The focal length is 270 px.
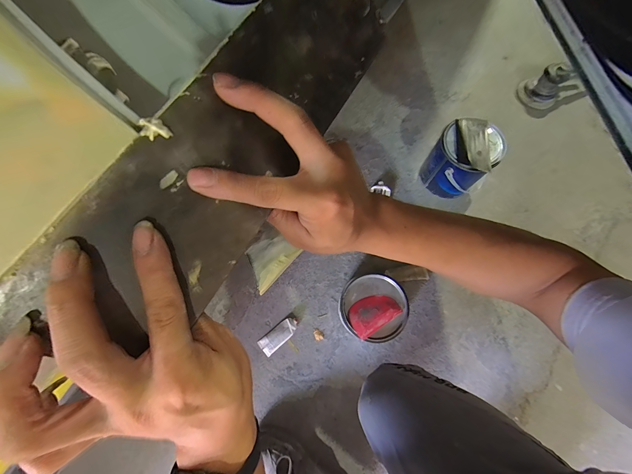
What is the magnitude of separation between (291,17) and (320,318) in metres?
0.610

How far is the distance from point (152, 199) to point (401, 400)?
1.350ft

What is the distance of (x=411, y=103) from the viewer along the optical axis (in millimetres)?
850

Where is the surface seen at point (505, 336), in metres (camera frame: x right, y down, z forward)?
(0.462, 0.243, 0.651)

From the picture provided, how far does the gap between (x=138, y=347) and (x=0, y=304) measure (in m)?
0.060

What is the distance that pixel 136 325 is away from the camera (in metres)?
0.152

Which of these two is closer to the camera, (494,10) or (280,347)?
(280,347)

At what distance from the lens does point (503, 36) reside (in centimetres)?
102.4

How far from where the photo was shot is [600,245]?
66.2cm

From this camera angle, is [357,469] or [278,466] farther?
[357,469]

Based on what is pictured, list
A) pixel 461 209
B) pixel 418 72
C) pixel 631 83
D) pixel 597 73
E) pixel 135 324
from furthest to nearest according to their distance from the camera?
pixel 418 72 → pixel 461 209 → pixel 597 73 → pixel 631 83 → pixel 135 324

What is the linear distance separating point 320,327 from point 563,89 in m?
1.040

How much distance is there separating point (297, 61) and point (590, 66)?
0.455 meters

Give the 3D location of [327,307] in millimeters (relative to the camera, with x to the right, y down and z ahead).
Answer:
(29, 179, 685)

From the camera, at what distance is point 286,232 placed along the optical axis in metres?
0.214

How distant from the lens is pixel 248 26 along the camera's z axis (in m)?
0.169

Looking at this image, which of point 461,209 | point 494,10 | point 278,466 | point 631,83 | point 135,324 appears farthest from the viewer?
point 494,10

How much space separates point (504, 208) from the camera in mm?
763

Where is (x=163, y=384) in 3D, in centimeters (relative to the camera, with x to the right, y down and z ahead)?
(-8.1, 7.8, 14.2)

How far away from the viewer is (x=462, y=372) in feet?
2.068

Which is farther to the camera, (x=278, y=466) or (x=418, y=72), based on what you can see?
(x=418, y=72)

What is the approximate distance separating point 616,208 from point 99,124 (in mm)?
1136

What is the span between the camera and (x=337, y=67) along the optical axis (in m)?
0.215
